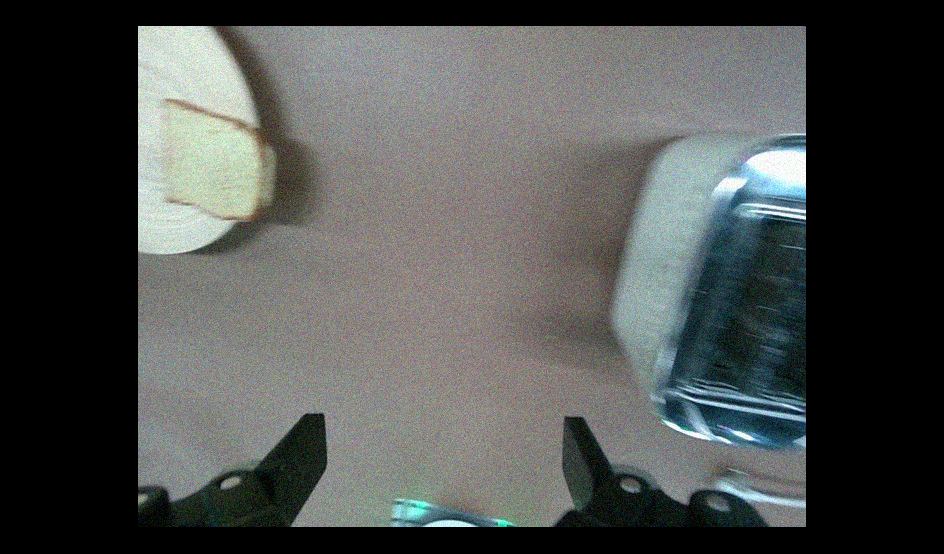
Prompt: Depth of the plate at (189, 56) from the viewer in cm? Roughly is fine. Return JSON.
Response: {"answer_cm": 44}

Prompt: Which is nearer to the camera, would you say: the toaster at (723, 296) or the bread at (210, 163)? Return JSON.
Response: {"answer": "toaster"}

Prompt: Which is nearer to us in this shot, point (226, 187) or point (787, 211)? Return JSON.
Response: {"answer": "point (787, 211)"}

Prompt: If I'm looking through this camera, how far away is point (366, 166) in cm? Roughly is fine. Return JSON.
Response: {"answer_cm": 47}

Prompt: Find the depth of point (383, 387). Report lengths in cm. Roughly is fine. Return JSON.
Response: {"answer_cm": 57}

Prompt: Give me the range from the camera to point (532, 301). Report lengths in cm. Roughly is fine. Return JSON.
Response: {"answer_cm": 51}

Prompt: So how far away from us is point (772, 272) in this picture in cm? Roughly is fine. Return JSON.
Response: {"answer_cm": 30}

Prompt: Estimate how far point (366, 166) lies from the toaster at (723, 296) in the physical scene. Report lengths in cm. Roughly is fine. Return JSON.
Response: {"answer_cm": 39}

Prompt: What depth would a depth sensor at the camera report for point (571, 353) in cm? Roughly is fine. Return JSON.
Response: {"answer_cm": 52}

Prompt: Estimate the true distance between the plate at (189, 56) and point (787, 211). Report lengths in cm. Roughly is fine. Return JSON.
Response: {"answer_cm": 59}

